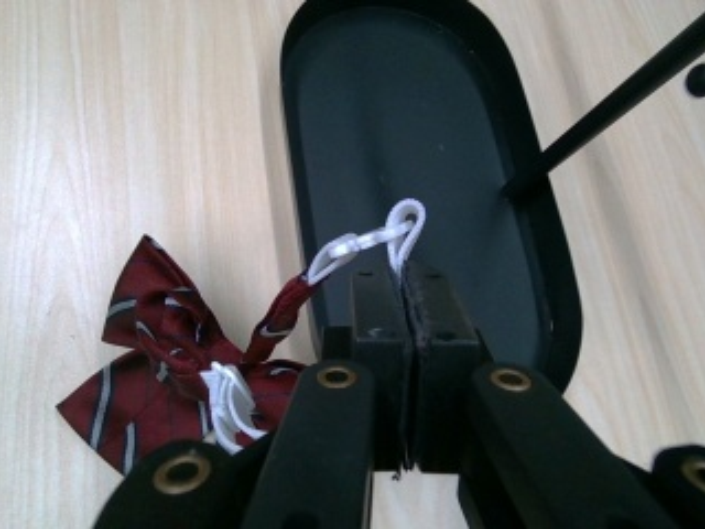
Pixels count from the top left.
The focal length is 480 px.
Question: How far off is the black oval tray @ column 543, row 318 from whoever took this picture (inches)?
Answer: approximately 11.9 inches

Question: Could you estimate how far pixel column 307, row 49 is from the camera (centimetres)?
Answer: approximately 31.6 centimetres

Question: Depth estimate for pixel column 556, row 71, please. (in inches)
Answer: approximately 14.1 inches

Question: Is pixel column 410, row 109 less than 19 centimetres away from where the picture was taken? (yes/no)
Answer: no

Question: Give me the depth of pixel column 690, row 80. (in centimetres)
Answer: approximately 13.1 centimetres

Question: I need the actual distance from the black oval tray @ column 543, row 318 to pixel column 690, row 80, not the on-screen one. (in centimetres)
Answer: approximately 19.3 centimetres

